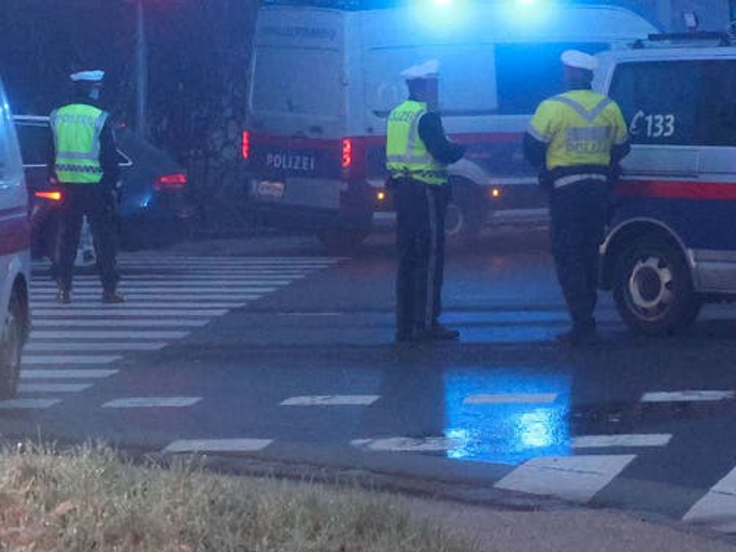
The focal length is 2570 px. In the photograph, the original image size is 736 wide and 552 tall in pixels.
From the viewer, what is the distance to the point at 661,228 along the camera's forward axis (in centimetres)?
1779

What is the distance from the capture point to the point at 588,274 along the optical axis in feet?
57.6

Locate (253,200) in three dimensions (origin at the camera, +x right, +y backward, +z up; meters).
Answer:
(-1.16, -26.70, 0.77)

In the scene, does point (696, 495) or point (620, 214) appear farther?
point (620, 214)

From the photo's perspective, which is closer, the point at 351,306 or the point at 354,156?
the point at 351,306

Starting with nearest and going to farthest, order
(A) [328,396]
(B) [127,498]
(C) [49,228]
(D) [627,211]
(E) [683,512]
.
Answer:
1. (B) [127,498]
2. (E) [683,512]
3. (A) [328,396]
4. (D) [627,211]
5. (C) [49,228]

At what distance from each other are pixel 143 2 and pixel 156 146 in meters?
2.62

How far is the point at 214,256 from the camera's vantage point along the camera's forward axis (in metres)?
27.7

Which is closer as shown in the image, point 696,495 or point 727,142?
point 696,495

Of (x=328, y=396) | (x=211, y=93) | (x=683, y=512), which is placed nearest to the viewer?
(x=683, y=512)

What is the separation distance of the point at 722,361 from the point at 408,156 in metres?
2.70

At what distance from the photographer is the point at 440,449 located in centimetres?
1306

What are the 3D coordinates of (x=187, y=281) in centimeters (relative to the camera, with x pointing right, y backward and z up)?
(-166, -2413, -5)

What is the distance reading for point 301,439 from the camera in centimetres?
1348

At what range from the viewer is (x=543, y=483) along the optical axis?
39.1 feet

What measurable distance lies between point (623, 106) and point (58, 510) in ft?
34.7

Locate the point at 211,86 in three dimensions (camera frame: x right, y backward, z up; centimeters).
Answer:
(-203, -3382, 247)

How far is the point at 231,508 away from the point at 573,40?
18.4m

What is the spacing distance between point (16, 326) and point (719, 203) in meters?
5.00

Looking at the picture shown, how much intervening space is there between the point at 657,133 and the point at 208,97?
1651 cm

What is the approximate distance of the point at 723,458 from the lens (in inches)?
491

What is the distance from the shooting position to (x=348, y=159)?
25.3 metres

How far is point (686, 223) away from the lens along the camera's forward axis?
1762cm
